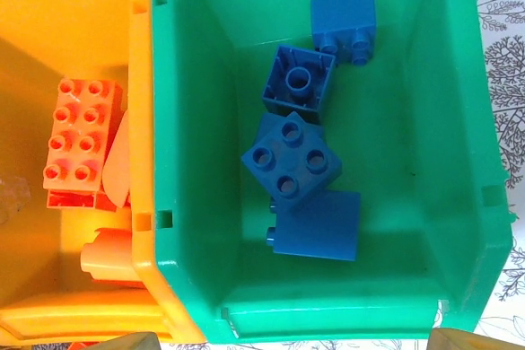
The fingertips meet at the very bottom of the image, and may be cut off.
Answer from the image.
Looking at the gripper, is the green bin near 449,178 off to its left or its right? Right.
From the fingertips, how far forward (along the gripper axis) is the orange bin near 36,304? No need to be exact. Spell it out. Seven centimetres.
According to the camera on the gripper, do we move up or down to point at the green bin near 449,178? Up.
